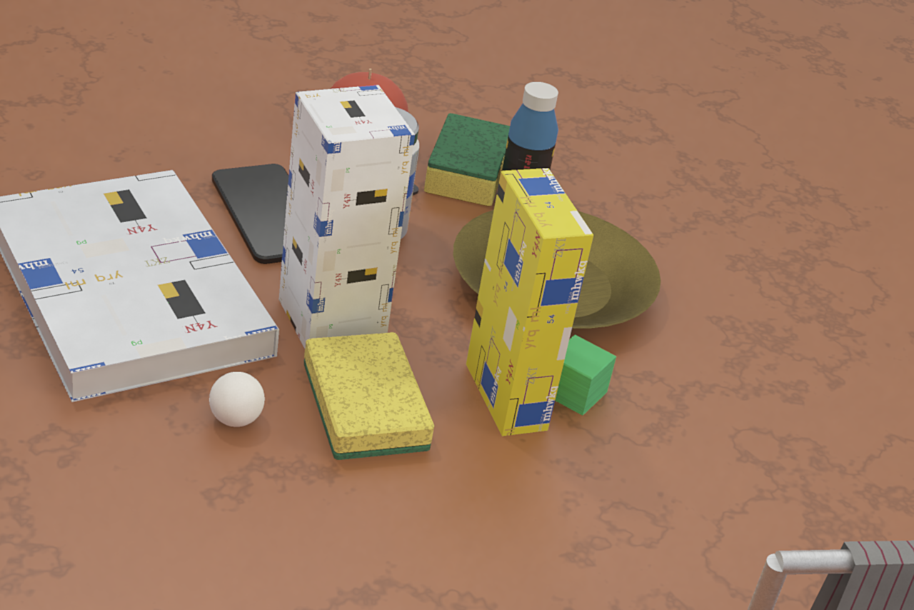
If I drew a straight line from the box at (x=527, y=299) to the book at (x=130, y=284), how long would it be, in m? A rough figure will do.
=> roughly 0.33m
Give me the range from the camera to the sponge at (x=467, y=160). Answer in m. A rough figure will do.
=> roughly 1.35m
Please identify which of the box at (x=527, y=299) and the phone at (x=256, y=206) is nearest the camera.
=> the box
